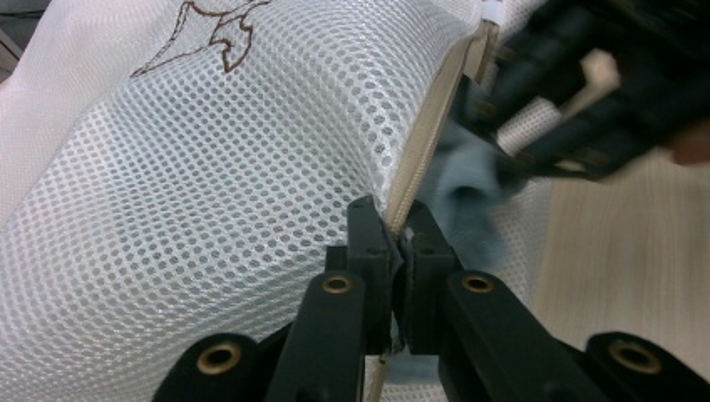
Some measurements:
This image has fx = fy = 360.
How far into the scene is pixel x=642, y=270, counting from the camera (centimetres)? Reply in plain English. Pixel x=642, y=270 appears at a camera distance of 23 cm.
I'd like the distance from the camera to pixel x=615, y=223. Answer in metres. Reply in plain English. Along the camera's viewing axis, pixel x=615, y=223 is 0.24 m out.
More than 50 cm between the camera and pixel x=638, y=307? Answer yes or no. No
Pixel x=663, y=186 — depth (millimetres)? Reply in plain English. Seen from the camera, pixel x=663, y=186 lies at a depth of 253 mm.
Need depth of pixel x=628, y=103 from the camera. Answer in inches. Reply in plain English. Pixel x=628, y=103 lies at roughly 5 in from the camera.
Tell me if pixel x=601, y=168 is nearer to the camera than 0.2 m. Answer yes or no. Yes
